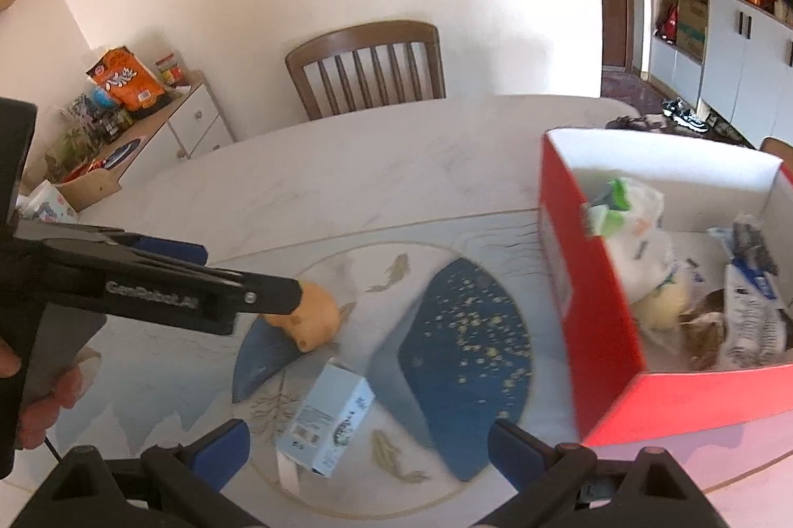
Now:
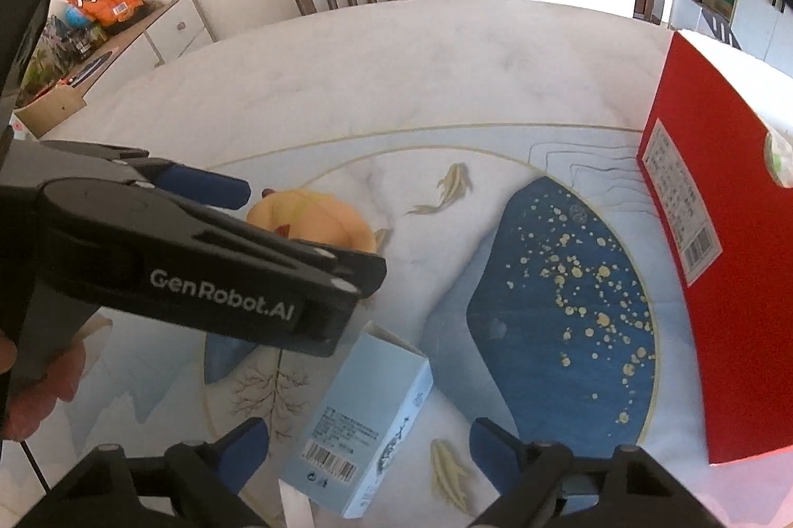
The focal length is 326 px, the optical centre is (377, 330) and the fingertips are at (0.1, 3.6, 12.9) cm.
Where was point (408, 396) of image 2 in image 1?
[351, 397]
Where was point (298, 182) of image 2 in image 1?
[295, 270]
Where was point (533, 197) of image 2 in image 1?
[450, 274]
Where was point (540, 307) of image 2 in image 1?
[447, 347]
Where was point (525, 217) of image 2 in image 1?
[443, 288]
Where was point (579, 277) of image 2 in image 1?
[477, 325]
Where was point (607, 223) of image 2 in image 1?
[503, 286]
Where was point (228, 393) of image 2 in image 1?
[248, 408]
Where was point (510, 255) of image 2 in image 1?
[430, 315]
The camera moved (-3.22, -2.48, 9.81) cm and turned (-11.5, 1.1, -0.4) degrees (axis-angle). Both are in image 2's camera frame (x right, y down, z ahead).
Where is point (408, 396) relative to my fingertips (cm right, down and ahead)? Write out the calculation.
Match in image 1: (351, 397)
Lens distortion: small
Corrected for the turn = (351, 397) rotated by (11.5, -1.1, 0.4) degrees = (345, 331)
Shift in y = 331 - 396 = -65 px
Pixels from centre = 331 - 330 = 1 px
Depth = (focal length * move down - pixels from centre * move ahead) / shift = (326 * (-2.48) - 1 * 9.81) / (-65) = (-808.48 - 9.81) / (-65) = -818.29 / (-65) = 12.6 cm
Right of the camera = (x - centre x) * depth / focal length = (408 - 377) * 12.6 / 326 = 1.2 cm
Down from the camera = (y - centre y) * depth / focal length = (396 - 330) * 12.6 / 326 = 2.6 cm
From the fingertips = (right, down, depth) - fingertips = (1.2, 2.6, 12.6) - (0.1, 3.6, 12.9) = (1.1, -1.0, -0.3) cm
Between the fingers? maybe
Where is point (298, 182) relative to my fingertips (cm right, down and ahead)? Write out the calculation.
Match in image 1: (295, 270)
Lens distortion: too large to triangulate
Depth ≈ 18.6 cm
Right of the camera ≈ -5.0 cm
Down from the camera ≈ -9.4 cm
From the fingertips = (right, down, depth) - fingertips = (-5.0, -9.4, 18.6) - (0.1, 3.6, 12.9) = (-5.1, -13.0, 5.7) cm
Between the fingers? no
